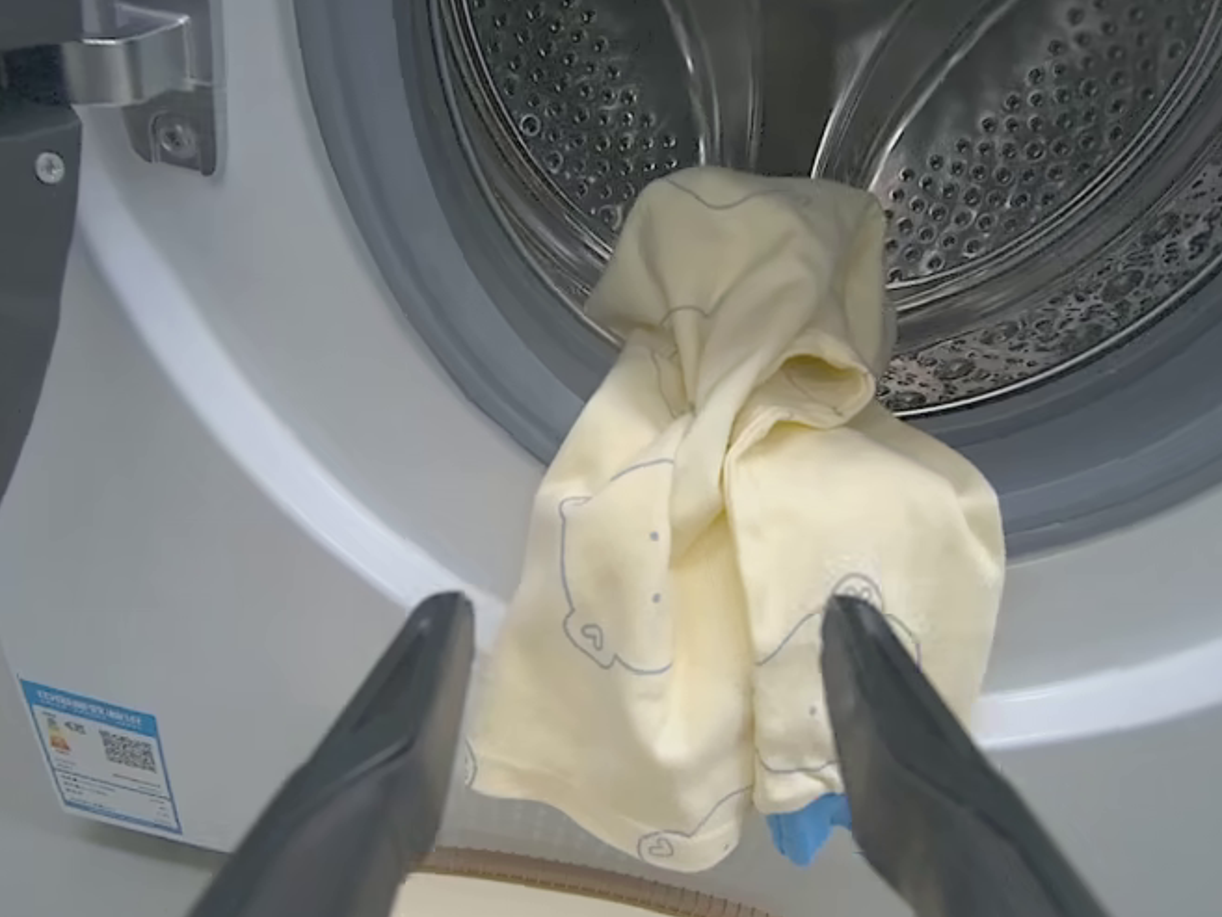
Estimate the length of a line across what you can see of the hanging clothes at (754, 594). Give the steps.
True size ≈ 24.8 cm
Endpoints: (670, 868), (875, 202)
Size in the image = √((875 - 670)² + (868 - 202)²) = 697 px
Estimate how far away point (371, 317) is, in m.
0.287
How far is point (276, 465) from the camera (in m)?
0.314
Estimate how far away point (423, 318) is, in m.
0.282
